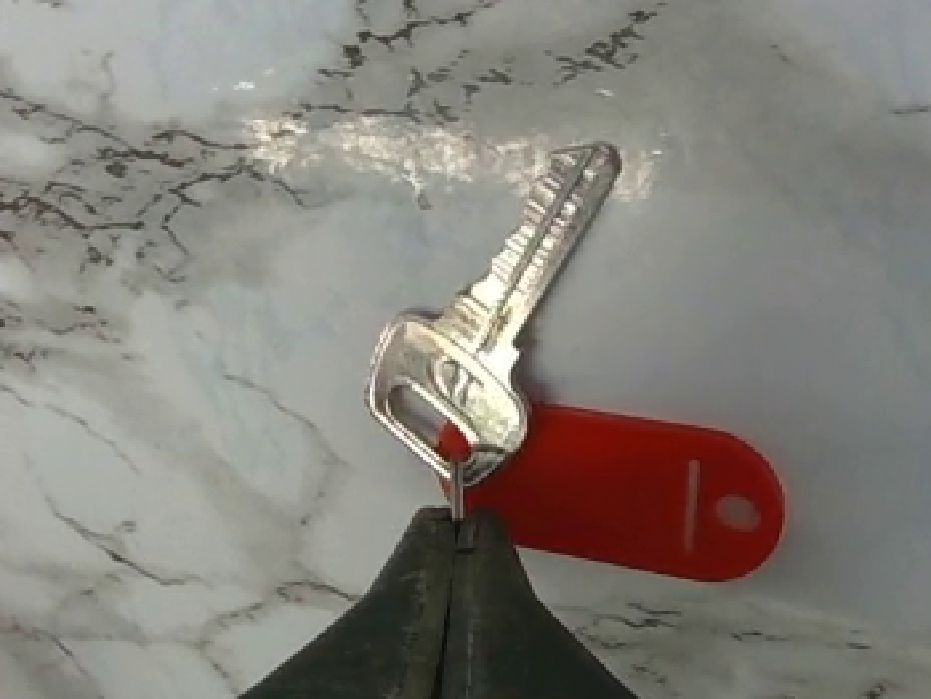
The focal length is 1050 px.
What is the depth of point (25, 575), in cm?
21.2
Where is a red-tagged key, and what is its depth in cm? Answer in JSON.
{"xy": [631, 493], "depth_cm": 14.3}
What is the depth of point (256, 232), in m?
0.147
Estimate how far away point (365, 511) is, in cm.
16.6
